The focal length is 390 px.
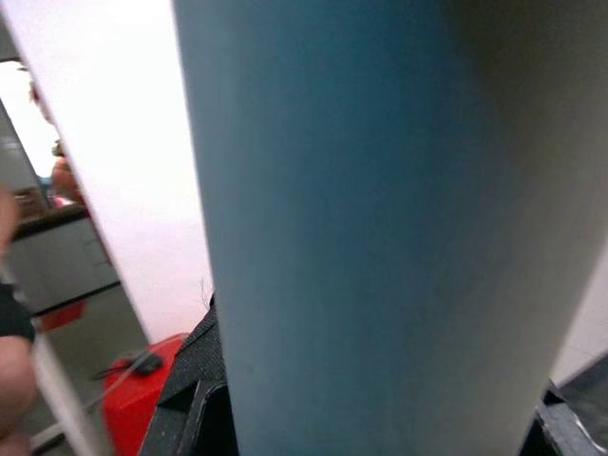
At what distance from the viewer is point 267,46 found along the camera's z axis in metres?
0.041

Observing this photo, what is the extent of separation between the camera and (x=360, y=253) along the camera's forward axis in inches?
1.79

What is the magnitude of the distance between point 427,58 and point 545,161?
0.057 feet

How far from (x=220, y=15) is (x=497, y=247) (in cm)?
4.1

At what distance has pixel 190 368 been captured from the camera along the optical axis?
0.068 metres

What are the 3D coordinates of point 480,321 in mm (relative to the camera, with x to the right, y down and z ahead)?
(22, 13, 49)

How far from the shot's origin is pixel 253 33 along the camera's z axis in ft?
0.134

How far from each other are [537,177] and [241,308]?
42 millimetres

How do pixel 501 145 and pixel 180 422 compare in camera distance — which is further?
pixel 180 422

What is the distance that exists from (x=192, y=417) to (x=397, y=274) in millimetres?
41

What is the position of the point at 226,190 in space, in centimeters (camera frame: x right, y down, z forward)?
(-1.0, -0.4, 5.0)

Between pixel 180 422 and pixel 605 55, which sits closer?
pixel 605 55

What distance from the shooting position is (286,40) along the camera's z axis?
0.131 ft

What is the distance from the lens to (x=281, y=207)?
46 millimetres

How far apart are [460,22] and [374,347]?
0.126 ft

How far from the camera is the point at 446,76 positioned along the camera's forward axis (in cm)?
3.8

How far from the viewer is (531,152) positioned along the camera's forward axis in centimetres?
4.0

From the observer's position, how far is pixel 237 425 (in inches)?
2.50

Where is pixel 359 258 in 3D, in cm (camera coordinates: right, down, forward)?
(0.7, 0.4, 4.6)
